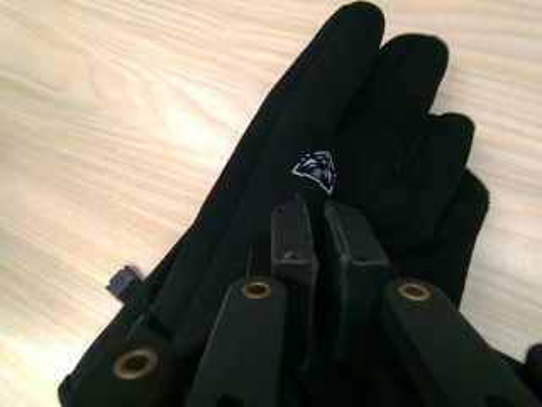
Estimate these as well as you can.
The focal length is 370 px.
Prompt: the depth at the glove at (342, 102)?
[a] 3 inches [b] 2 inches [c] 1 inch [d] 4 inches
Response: d

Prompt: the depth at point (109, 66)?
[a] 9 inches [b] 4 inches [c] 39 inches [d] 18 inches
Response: a

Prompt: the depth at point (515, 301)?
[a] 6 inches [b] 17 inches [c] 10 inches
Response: a

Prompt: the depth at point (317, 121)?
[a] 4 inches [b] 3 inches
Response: a

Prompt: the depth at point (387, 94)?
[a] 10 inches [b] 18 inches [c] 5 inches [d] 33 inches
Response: c

